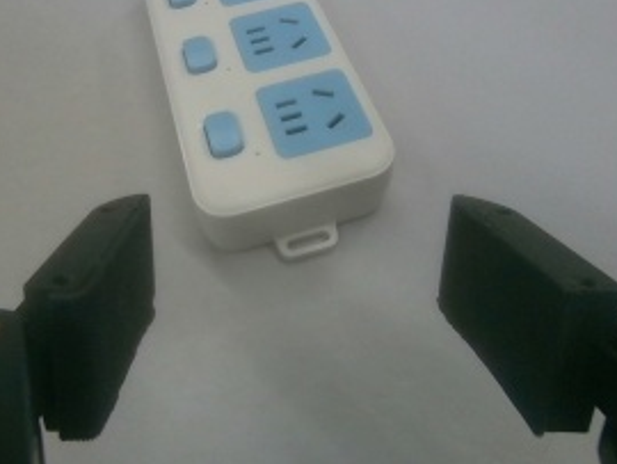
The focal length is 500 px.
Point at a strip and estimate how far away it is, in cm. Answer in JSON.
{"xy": [275, 81], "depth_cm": 18.7}
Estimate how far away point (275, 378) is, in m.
0.16
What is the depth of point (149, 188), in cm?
20.3
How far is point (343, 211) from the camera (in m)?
0.18
